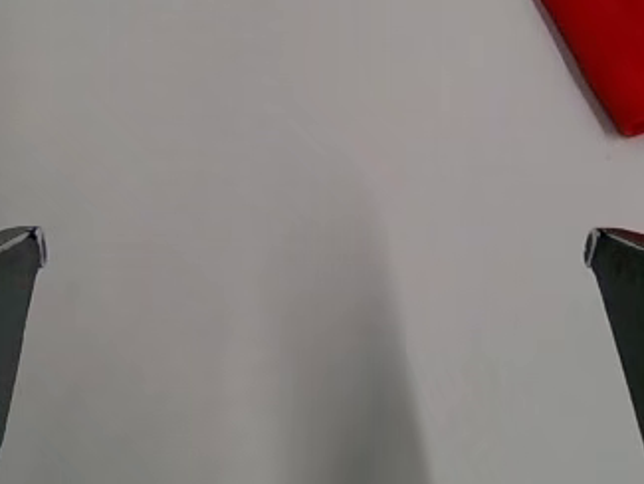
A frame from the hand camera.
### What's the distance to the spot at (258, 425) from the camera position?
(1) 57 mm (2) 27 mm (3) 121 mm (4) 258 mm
3

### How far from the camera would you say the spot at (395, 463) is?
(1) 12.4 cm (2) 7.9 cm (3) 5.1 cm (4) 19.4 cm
1

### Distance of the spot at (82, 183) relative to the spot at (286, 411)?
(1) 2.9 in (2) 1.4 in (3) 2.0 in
3

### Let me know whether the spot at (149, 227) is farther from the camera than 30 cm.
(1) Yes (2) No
2

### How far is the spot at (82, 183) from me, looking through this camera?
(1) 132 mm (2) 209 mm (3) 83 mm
1

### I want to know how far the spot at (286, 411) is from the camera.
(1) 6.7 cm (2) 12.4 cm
2

